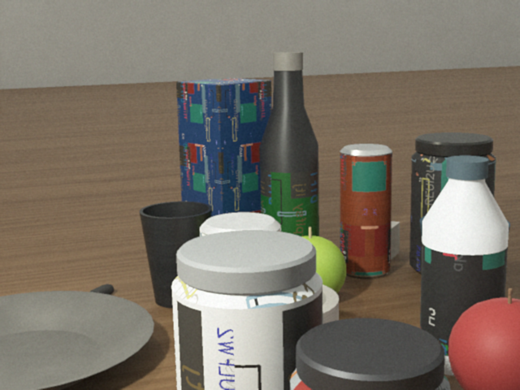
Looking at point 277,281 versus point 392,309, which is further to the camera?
point 392,309

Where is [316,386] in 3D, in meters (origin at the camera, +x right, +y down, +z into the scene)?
(0.026, 0.088, 0.352)

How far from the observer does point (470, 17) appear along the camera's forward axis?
4101 mm

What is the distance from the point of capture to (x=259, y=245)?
16.75 inches

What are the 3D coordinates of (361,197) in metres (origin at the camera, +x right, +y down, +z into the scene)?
(0.101, 0.002, 0.770)

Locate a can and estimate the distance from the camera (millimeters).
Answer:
(366,210), 772 millimeters

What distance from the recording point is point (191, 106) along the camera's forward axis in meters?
0.798

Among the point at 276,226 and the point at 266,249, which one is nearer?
the point at 266,249

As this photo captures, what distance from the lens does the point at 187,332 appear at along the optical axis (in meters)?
0.405

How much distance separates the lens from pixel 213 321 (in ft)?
1.286

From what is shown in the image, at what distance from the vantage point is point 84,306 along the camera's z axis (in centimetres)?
68.6

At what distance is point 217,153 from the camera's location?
77.8 centimetres

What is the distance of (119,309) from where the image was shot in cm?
66.9

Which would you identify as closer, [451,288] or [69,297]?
[451,288]

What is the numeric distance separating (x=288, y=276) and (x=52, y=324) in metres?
0.348

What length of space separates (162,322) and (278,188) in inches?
6.98

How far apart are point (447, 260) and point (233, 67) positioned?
327.3 centimetres

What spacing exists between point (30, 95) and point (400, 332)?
2905mm

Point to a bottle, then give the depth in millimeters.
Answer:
[290, 153], 755 millimeters
